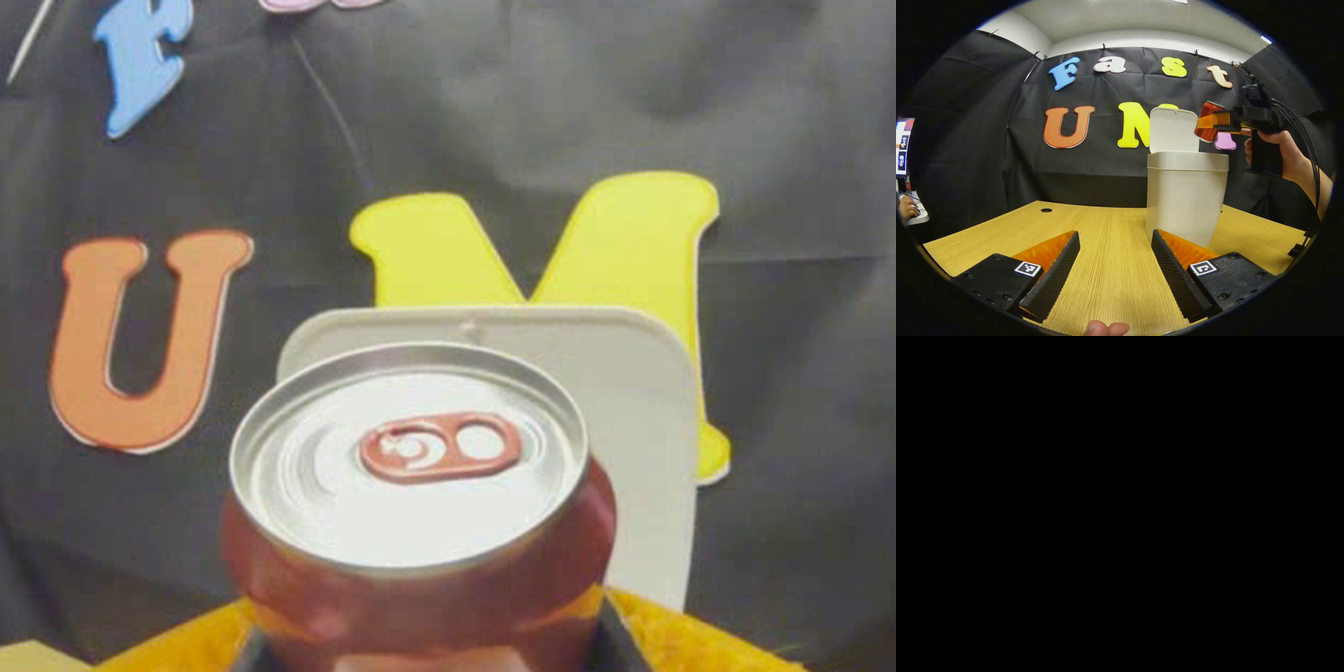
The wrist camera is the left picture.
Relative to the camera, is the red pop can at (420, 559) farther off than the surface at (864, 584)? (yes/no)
no
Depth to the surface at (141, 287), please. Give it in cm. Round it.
78cm
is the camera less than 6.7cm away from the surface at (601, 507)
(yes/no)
no
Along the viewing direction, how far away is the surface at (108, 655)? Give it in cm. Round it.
69cm
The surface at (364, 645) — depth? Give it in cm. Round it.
9cm
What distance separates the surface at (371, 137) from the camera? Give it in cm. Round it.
70cm
